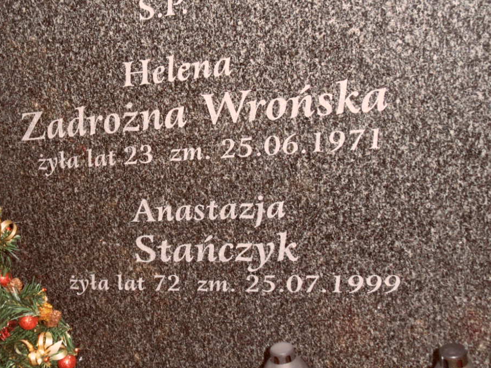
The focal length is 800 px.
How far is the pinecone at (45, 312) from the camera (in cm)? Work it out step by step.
Edges: (45, 301), (45, 321)
Actual size ≈ 2.7 cm
Apparent size = 321 - 301 = 20 px
Depth = focal length * actual size / apparent size = 800 * 2.7 / 20 = 108.0 cm
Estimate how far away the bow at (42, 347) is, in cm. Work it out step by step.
Edges: (26, 355), (63, 341)
Actual size ≈ 5.6 cm
Apparent size = sqrt((63 - 26)^2 + (355 - 341)^2) = 40 px
Depth = focal length * actual size / apparent size = 800 * 5.6 / 40 = 112.0 cm
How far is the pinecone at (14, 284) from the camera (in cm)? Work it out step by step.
Edges: (7, 284), (23, 284)
Actual size ≈ 2.3 cm
Apparent size = 23 - 7 = 16 px
Depth = focal length * actual size / apparent size = 800 * 2.3 / 16 = 115.0 cm
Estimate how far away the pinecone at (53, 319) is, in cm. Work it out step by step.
Edges: (58, 310), (49, 327)
Actual size ≈ 2.7 cm
Apparent size = sqrt((58 - 49)^2 + (327 - 310)^2) = 19 px
Depth = focal length * actual size / apparent size = 800 * 2.7 / 19 = 113.7 cm
